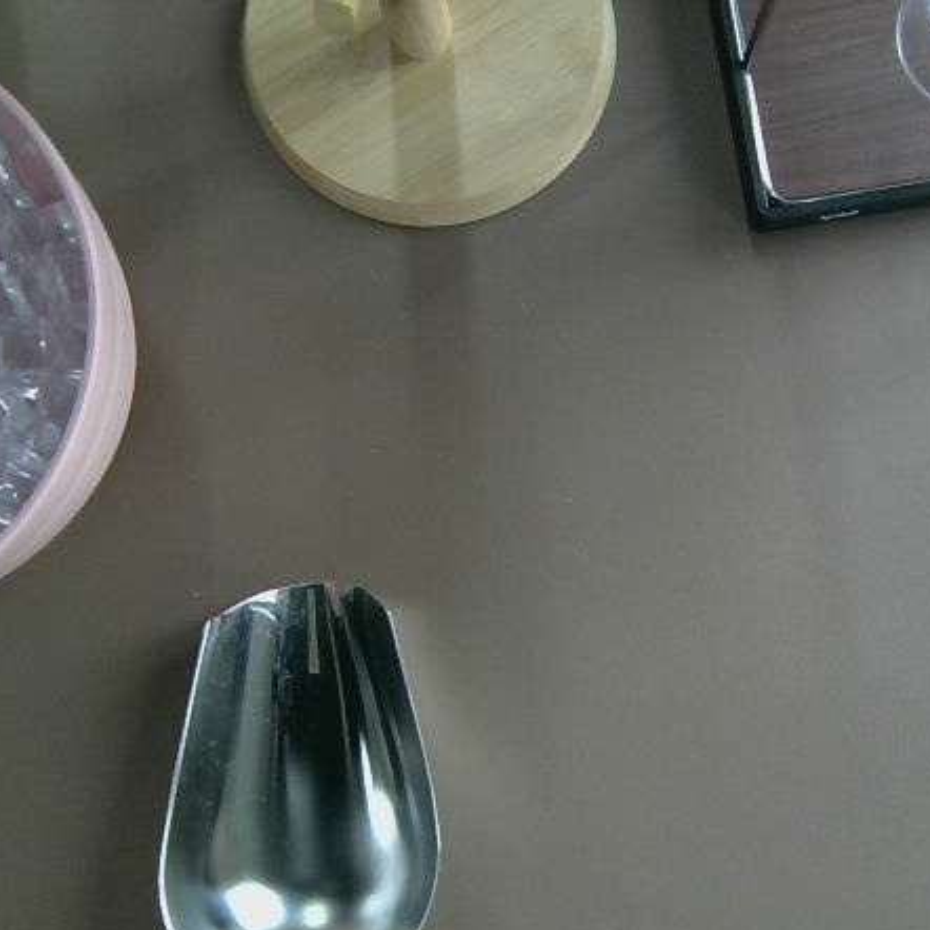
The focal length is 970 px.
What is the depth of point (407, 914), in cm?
34.3
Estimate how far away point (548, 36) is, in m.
0.401
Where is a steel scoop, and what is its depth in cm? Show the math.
Position in the image: (301, 830)
Endpoints: (171, 796), (432, 796)
Size in the image = 432 - 171 = 261 px
Physical size ≈ 9.3 cm
Depth = focal length · physical size / size in the image = 970 · 9.3 / 261 = 34.6 cm
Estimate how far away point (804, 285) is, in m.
0.401
